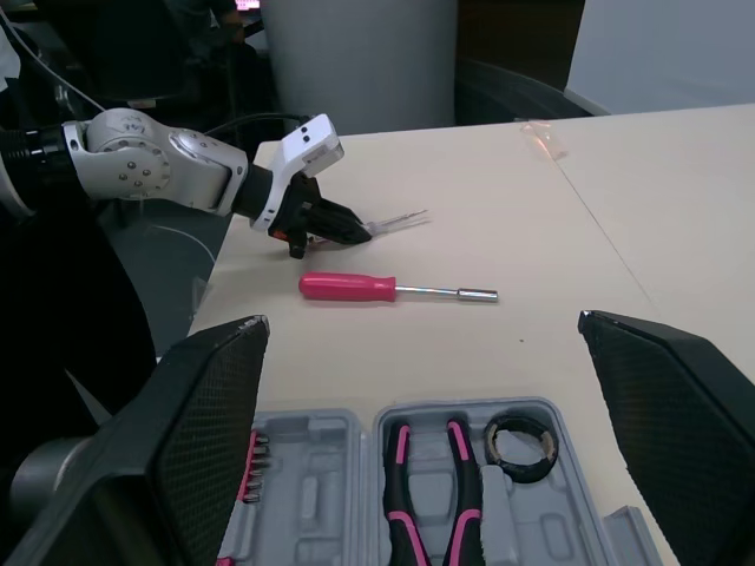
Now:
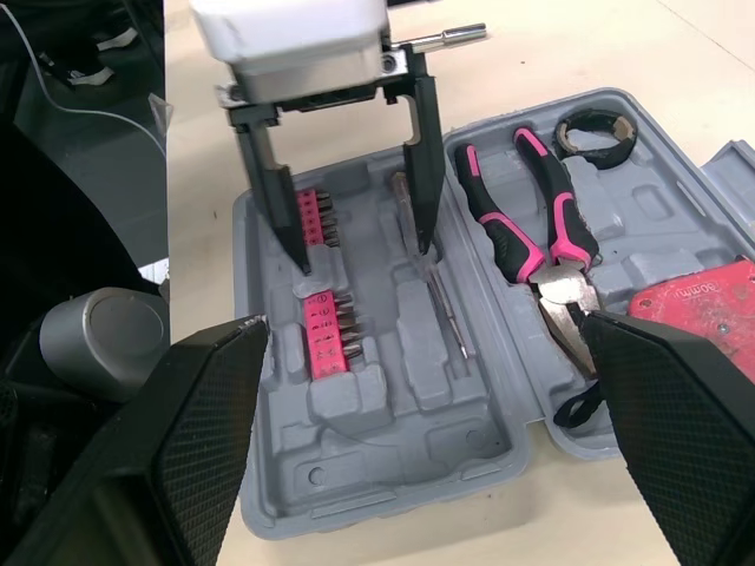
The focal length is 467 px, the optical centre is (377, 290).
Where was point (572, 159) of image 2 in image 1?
[491, 469]
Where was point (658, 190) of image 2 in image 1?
[566, 522]
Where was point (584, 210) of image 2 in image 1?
[484, 536]
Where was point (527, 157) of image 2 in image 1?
[453, 451]
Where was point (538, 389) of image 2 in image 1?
out of view
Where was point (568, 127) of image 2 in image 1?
[498, 428]
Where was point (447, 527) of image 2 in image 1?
out of view
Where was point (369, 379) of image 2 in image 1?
out of view
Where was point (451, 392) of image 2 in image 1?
out of view
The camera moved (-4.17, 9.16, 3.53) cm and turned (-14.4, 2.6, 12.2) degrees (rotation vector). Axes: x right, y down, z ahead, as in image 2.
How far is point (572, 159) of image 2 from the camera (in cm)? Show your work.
In image 1: (491, 469)
Lens distortion: small
With the camera's turn undone = (491, 469) rotated by (14.4, -2.6, -12.2) degrees = (484, 320)
Disparity in y = 320 - 159 = 161 px
Pixels from centre = 320 - 290 = 30 px
Depth = (focal length × move down - pixels from centre × move ahead) / disparity = (467 × 9.16 - 30 × 3.53) / 161 = (4277.72 - 105.9) / 161 = 4171.82 / 161 = 25.9 cm
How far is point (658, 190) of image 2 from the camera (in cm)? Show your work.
In image 1: (566, 522)
Lens distortion: small
With the camera's turn undone = (566, 522) rotated by (14.4, -2.6, -12.2) degrees = (558, 350)
Disparity in y = 350 - 190 = 160 px
Pixels from centre = 350 - 290 = 60 px
Depth = (focal length × move down - pixels from centre × move ahead) / disparity = (467 × 9.16 - 60 × 3.53) / 160 = (4277.72 - 211.8) / 160 = 4065.92 / 160 = 25.4 cm
